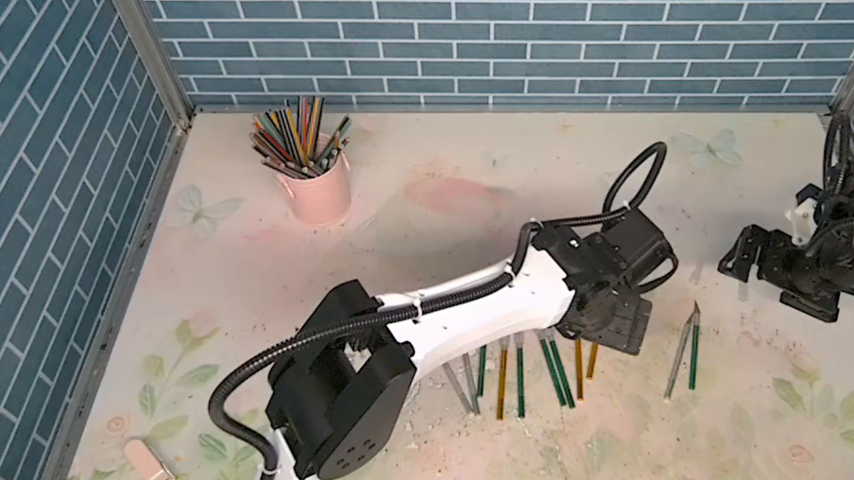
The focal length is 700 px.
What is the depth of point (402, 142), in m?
1.187
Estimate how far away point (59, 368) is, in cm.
92.1
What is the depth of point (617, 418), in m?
0.891
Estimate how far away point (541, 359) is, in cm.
93.5
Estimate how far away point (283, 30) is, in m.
1.143
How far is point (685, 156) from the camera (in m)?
1.178
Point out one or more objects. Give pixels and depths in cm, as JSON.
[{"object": "silver carving knife capped", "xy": [672, 380], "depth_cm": 91.9}, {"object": "coloured pencils bundle", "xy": [288, 136], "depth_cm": 100.0}, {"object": "pink eraser", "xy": [154, 473], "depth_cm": 81.5}, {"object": "pink metal pencil cup", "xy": [323, 198], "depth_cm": 102.4}]
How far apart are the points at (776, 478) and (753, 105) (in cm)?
66.8
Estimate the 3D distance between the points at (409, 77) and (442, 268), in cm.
36.5
